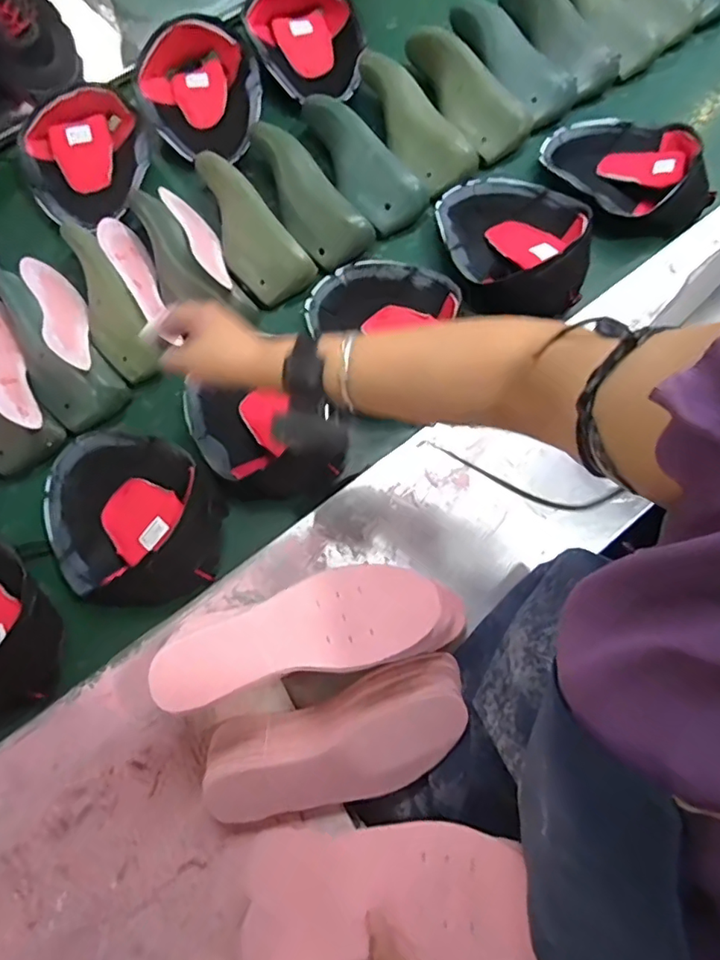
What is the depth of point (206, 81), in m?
0.776
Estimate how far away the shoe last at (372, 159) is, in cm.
77.6
